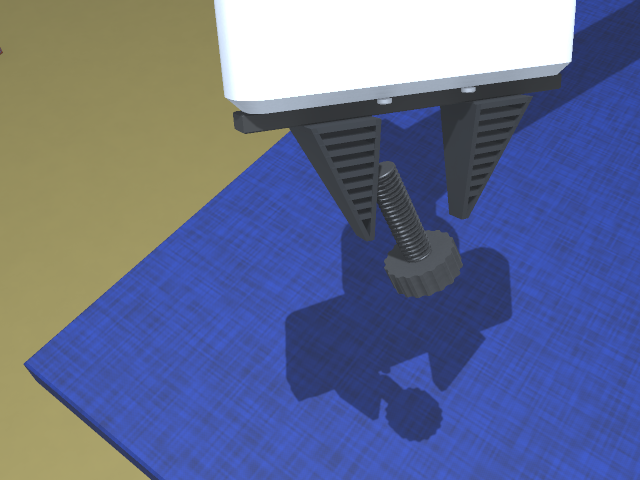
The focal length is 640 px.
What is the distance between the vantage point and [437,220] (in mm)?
500

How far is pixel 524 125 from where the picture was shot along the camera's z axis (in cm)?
57.0

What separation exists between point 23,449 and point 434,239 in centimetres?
121.1

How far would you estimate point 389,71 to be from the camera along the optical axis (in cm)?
20.4

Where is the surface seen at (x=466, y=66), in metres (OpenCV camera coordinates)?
(0.050, -0.059, 0.216)

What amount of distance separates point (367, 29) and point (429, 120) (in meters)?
0.39

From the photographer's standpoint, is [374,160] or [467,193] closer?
[374,160]

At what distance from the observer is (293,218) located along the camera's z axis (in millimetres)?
502

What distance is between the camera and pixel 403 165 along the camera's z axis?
1.767 feet

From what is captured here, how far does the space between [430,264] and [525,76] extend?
0.08 metres

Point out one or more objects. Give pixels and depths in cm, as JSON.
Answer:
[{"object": "bolt", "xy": [417, 251], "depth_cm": 24.1}]

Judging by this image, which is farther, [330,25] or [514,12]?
[514,12]

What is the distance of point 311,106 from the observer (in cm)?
20.0

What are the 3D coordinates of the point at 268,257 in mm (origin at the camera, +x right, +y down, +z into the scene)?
(-39, 13, 477)

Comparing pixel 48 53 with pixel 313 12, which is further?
pixel 48 53

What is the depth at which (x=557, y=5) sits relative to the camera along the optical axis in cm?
22.5

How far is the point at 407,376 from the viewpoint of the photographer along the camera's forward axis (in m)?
0.42

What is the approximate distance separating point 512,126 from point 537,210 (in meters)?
0.29
